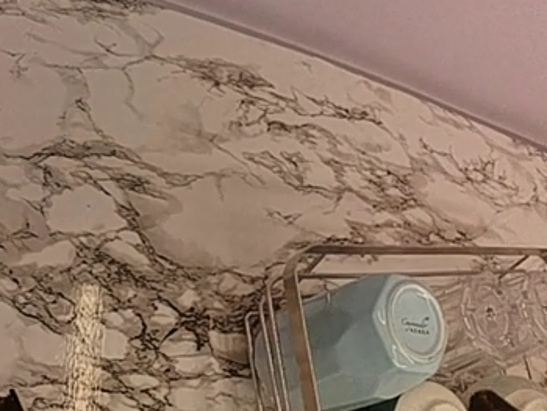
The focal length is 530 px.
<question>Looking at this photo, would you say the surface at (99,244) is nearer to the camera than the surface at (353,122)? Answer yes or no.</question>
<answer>yes</answer>
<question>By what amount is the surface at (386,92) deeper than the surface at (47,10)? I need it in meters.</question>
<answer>~0.203 m</answer>
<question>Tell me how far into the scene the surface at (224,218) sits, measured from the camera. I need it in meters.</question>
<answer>~0.422 m</answer>
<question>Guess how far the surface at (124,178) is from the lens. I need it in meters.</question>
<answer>~0.392 m</answer>
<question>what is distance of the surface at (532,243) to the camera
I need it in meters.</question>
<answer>~0.649 m</answer>
